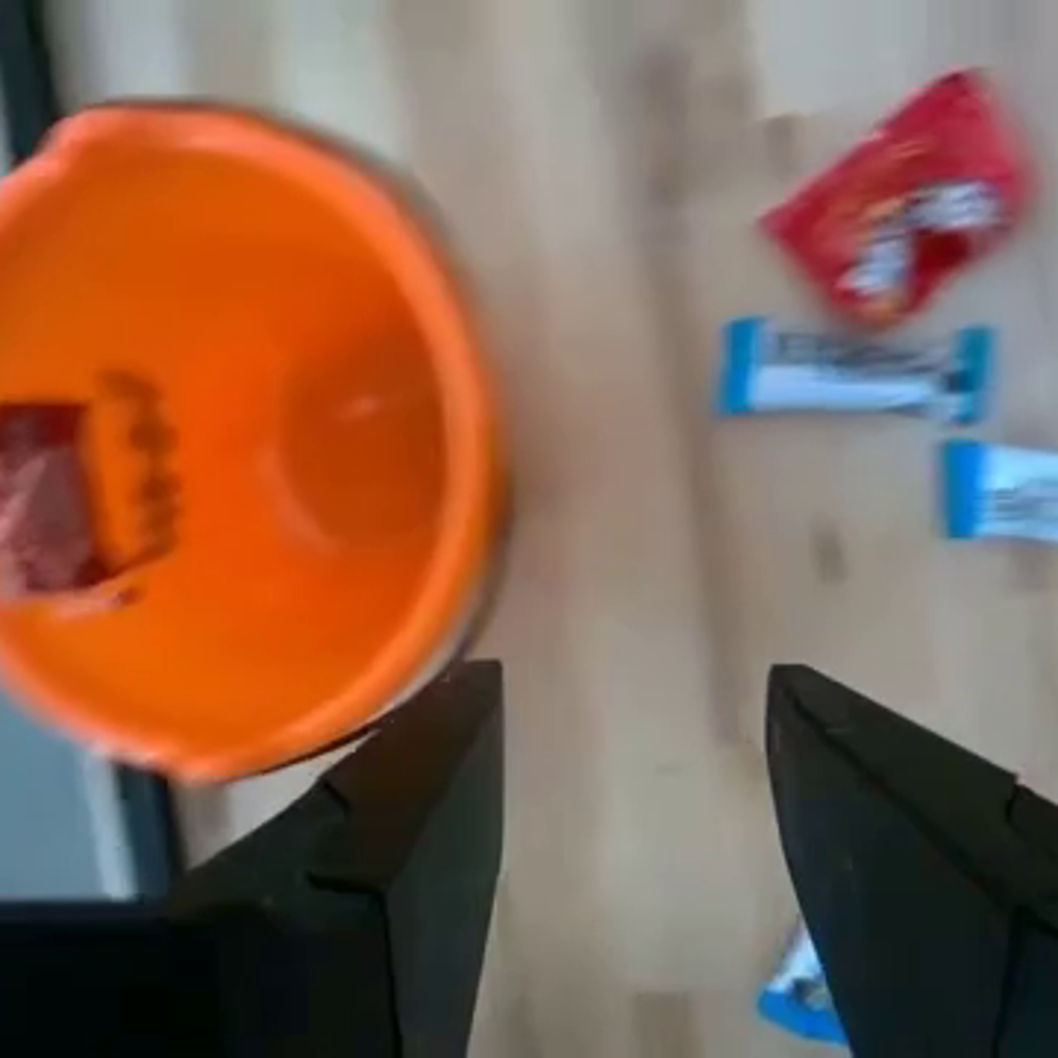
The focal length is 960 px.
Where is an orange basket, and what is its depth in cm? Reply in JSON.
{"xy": [195, 442], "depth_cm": 34.9}
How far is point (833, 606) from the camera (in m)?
0.34
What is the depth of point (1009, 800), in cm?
7.3
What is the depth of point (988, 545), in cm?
32.8
